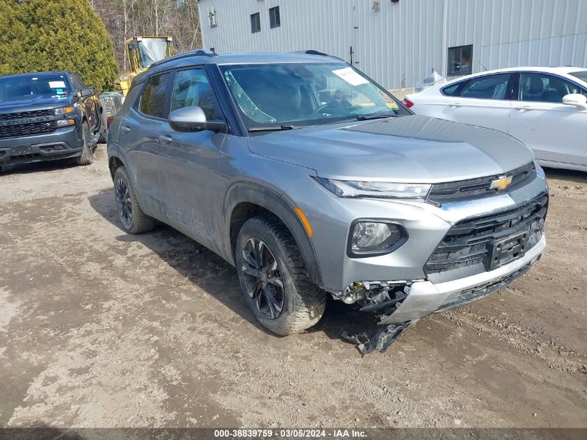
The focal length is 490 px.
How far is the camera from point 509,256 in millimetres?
2716

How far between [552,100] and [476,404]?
5522 mm

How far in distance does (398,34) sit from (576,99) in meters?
10.1

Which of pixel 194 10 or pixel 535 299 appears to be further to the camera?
pixel 194 10

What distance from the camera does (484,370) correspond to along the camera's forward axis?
281 cm

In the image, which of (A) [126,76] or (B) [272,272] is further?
(A) [126,76]

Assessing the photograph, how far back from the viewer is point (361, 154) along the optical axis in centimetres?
268

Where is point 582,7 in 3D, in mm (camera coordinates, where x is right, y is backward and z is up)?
(6488, -10957, 4763)

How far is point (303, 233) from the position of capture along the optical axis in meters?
2.67

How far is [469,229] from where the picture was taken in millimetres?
2495

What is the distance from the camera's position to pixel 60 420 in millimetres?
2632

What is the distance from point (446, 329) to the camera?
3249mm

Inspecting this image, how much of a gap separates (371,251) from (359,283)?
211mm

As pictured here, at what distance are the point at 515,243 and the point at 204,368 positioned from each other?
6.47 feet

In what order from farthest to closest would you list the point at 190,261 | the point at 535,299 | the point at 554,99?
the point at 554,99 → the point at 190,261 → the point at 535,299

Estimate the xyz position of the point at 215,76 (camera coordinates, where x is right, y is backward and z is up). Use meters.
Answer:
(-0.58, -3.63, 1.06)

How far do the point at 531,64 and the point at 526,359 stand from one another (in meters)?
11.5

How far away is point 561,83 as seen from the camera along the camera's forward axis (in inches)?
261

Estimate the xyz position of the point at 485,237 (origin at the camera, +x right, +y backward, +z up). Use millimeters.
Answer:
(1018, -2583, -92)

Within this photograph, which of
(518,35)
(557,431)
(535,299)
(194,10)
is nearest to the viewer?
(557,431)

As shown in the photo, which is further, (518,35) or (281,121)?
(518,35)

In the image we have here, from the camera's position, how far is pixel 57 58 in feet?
66.4

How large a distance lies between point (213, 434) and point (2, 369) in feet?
5.31
